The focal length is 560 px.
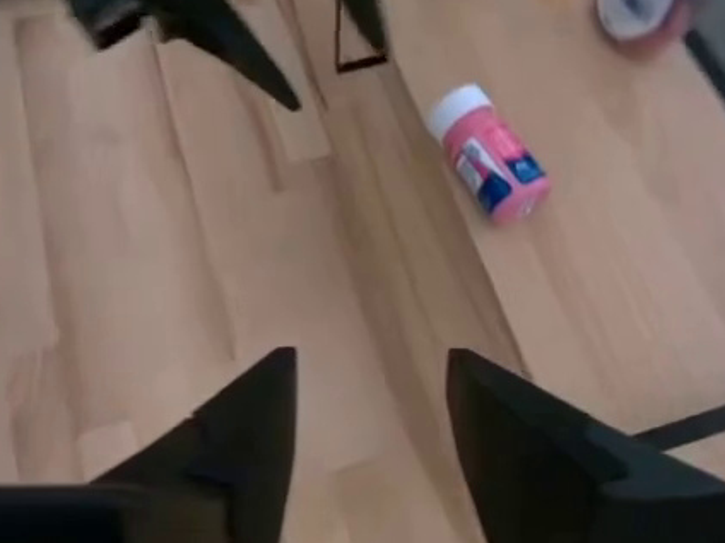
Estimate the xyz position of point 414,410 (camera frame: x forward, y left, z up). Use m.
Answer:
(0.444, -0.041, -0.110)

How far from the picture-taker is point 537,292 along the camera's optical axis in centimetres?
32.7

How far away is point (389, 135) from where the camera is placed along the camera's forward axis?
53.4 cm

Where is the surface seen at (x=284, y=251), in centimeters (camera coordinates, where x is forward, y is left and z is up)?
(48.5, 6.9, 1.7)

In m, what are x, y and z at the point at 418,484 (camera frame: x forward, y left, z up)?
(0.424, -0.042, -0.162)

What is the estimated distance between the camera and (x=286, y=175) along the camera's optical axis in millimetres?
512

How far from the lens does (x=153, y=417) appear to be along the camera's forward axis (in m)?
0.429

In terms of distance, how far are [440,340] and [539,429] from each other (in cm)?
39.7

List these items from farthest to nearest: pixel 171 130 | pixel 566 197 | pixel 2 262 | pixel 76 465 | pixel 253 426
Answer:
1. pixel 171 130
2. pixel 2 262
3. pixel 76 465
4. pixel 566 197
5. pixel 253 426

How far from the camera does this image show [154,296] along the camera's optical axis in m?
0.464

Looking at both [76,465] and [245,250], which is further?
[245,250]

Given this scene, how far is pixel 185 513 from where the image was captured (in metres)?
0.045

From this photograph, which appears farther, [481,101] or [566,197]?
[566,197]

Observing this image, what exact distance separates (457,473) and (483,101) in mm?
273

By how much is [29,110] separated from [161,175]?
156 mm

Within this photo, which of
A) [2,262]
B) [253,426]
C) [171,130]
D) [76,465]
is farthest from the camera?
[171,130]

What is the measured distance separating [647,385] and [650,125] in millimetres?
172

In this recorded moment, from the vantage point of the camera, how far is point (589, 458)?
0.214 feet

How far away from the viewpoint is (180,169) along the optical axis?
508 millimetres

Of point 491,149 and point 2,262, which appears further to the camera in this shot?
point 2,262

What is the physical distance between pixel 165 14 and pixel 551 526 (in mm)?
249

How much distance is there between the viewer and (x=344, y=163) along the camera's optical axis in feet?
1.707

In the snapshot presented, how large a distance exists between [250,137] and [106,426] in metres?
0.285
